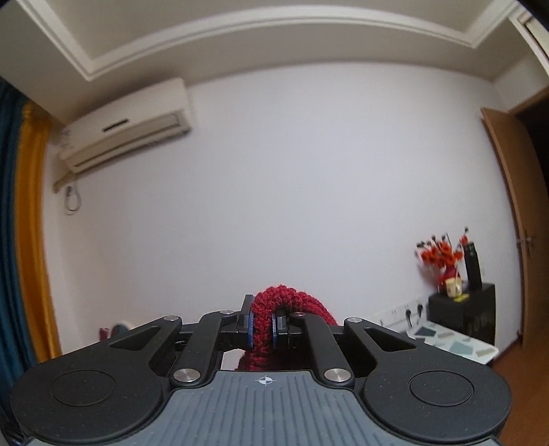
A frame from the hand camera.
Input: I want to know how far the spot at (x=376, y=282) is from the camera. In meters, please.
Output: 1.327
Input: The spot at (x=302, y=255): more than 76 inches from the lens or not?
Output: nope
